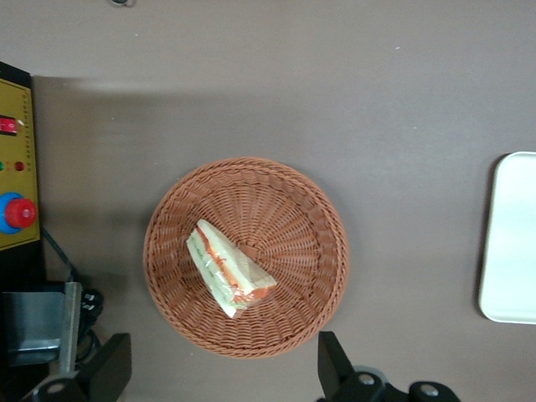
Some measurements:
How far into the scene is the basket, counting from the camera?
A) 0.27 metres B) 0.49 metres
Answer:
B)
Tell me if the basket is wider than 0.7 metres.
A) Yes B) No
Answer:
B)
